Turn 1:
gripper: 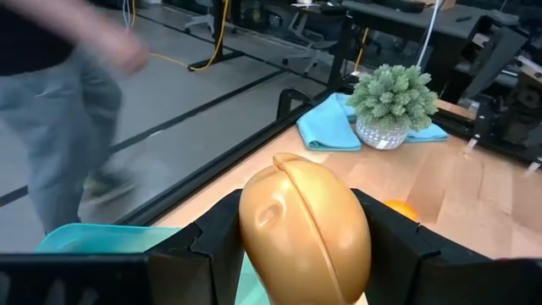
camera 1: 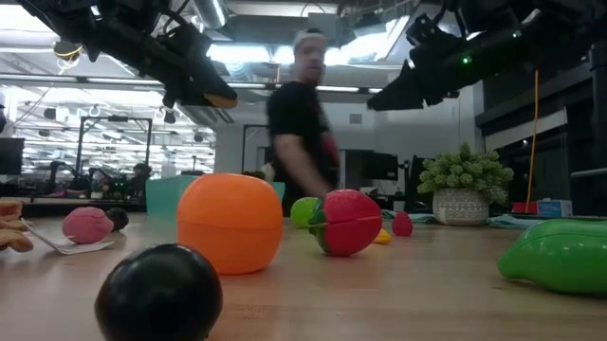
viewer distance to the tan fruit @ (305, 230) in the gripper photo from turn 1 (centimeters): 7.0
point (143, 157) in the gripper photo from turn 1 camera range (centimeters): 166.1
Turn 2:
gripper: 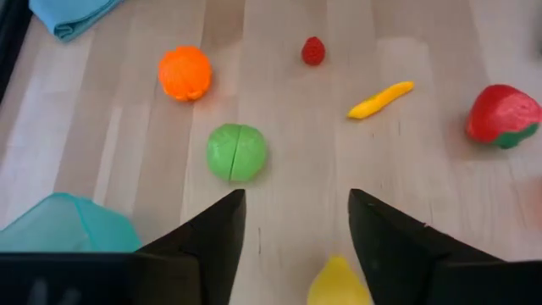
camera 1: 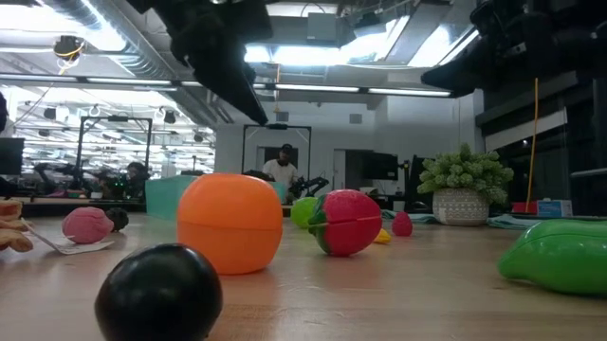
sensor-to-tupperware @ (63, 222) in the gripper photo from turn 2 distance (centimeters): 19.0
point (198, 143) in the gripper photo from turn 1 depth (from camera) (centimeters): 182.0
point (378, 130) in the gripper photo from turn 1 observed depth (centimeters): 47.2
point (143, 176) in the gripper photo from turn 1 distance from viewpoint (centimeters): 153.2
